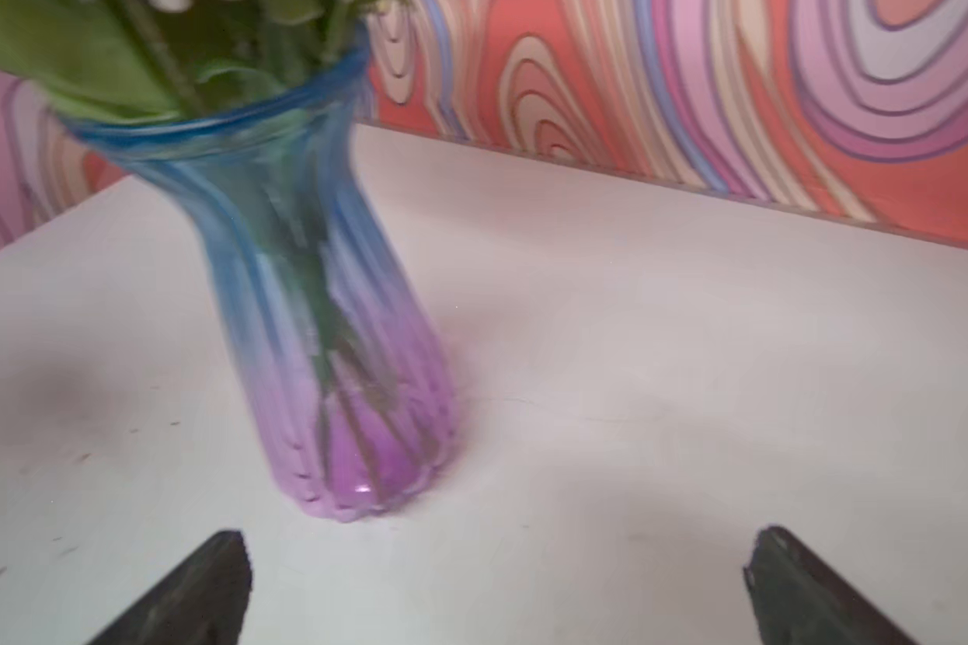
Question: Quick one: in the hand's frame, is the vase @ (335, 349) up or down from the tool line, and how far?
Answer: Down 4.5 cm.

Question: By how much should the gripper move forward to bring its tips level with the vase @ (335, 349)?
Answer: 12.2 cm.

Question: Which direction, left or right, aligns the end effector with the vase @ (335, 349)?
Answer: Left.

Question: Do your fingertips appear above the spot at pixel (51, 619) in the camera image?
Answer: Yes.

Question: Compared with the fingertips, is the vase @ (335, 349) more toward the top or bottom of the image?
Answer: Top.

